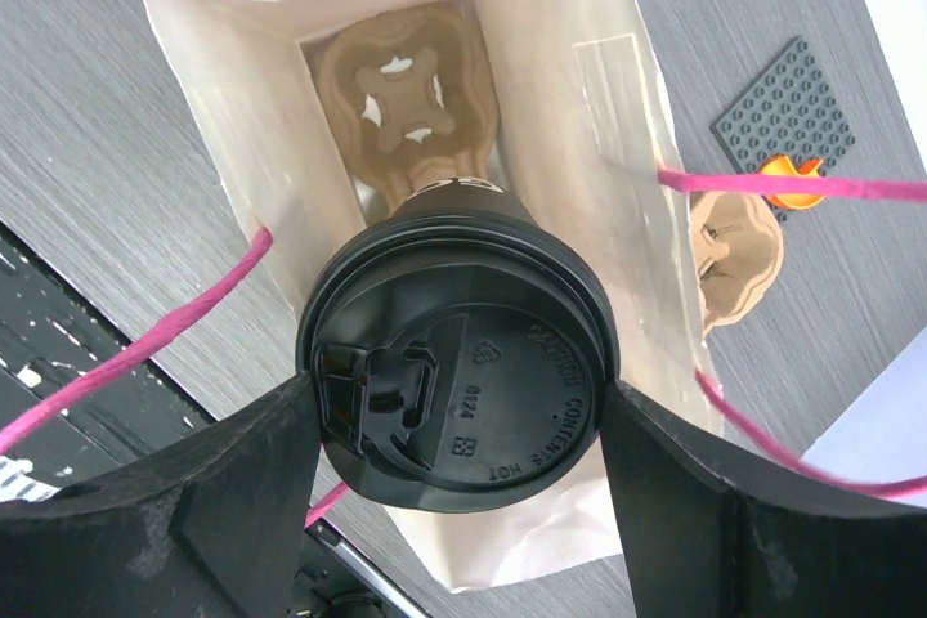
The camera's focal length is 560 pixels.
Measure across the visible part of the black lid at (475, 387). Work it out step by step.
Physical size ≈ 8.4 cm
Edge pixels: (367, 230), (544, 487)
Apparent size = √((544 - 367)² + (487 - 230)²) = 312 px
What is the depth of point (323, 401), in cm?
13.8
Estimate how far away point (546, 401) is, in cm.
14.2
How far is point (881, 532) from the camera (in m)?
0.047
